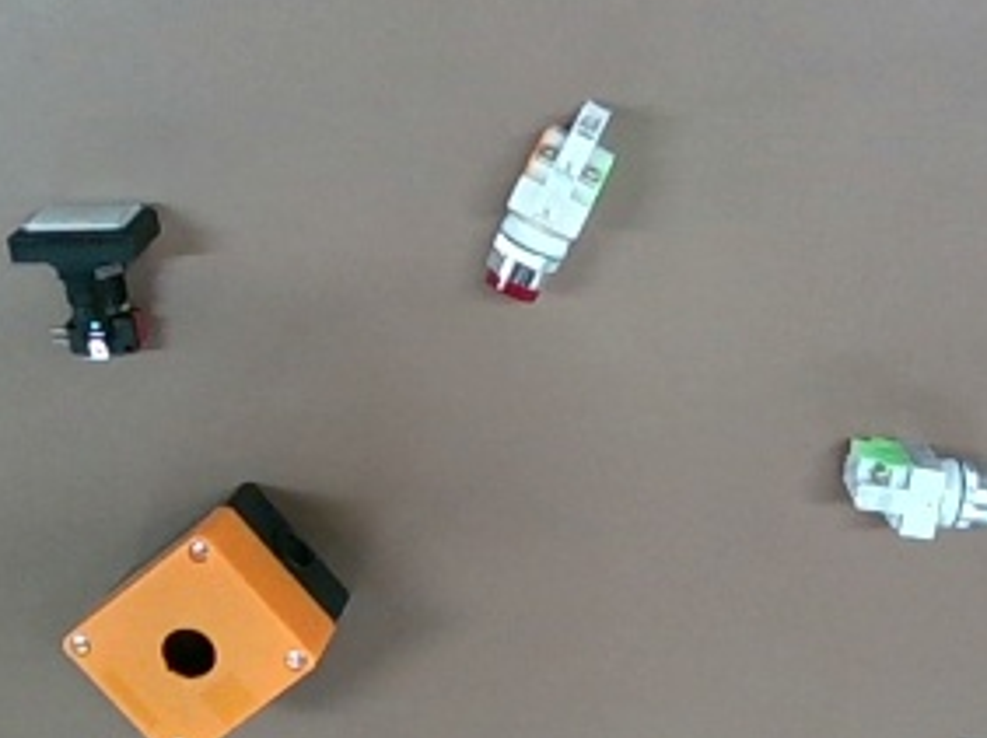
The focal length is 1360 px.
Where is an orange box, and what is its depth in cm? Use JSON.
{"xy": [229, 617], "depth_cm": 53.0}
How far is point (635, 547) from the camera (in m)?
0.592
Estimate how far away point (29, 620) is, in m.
0.601
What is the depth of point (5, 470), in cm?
58.7
